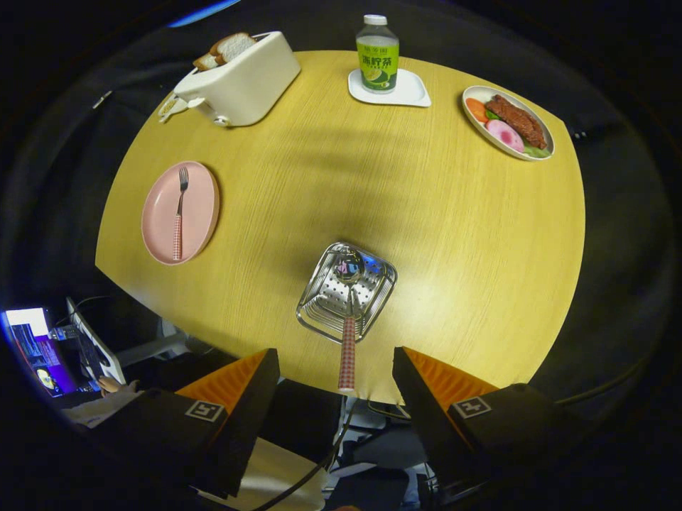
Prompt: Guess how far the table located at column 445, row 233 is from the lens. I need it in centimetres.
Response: 30

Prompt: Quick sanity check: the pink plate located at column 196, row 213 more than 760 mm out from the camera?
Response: No

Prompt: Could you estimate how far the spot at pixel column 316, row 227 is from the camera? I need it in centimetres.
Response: 33

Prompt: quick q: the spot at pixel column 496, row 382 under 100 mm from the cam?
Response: No

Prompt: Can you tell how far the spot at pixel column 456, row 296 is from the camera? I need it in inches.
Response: 12

